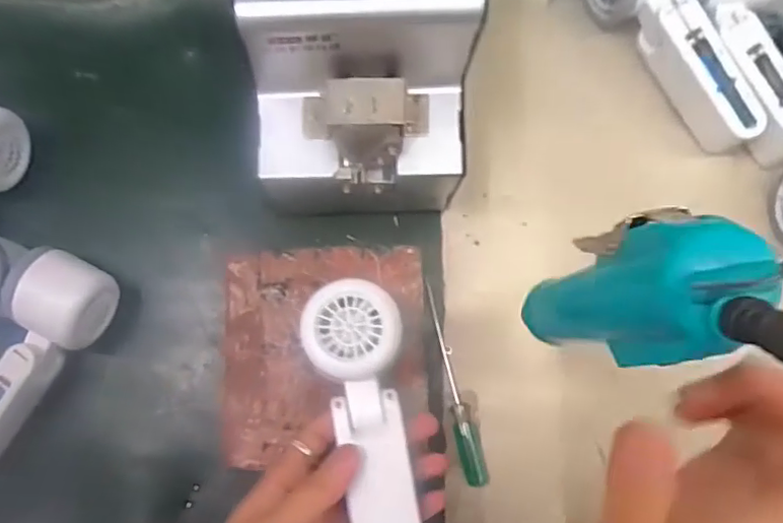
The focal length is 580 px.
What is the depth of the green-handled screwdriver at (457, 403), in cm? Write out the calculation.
Opposite edges: (429, 283), (475, 487)
Actual size parallel to the image plane ≈ 14.6 cm
Size in the image = √((475 - 429)² + (487 - 283)²) = 209 px
Distance = focal length · actual size / size in the image = 580 · 14.6 / 209 = 40.5 cm
